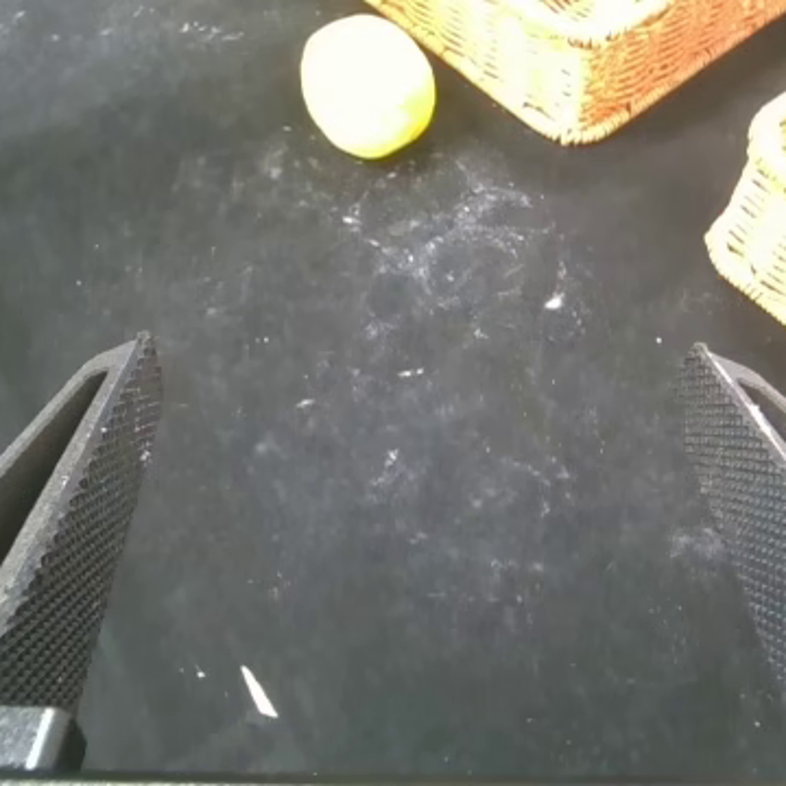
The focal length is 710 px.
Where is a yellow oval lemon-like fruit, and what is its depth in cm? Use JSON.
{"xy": [365, 68], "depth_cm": 35.5}
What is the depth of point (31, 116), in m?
0.453
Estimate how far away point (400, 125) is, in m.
0.362
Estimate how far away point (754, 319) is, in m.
0.312
